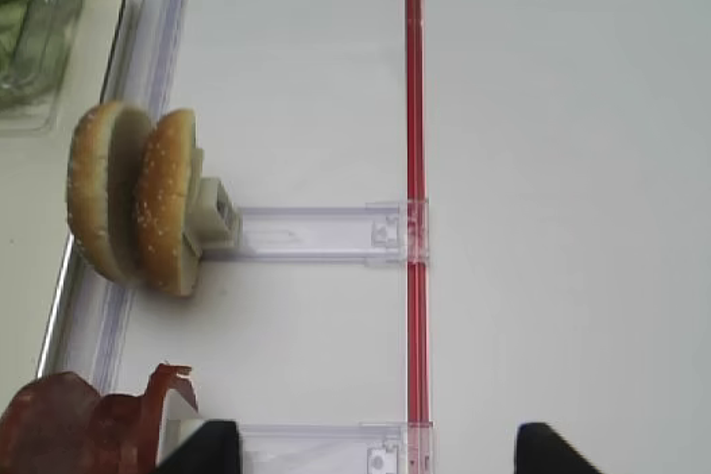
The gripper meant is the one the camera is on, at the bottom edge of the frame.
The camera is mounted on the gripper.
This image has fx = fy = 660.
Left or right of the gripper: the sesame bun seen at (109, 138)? left
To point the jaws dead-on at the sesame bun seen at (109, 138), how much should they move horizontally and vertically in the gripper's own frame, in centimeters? left: 11.7 cm / up: 2.9 cm
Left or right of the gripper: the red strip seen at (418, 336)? right
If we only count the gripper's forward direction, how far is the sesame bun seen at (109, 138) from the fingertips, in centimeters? 19.9 cm
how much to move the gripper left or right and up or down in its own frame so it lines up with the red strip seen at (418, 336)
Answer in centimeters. right: 2.3 cm / down: 7.8 cm
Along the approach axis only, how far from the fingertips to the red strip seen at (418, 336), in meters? 0.217 m
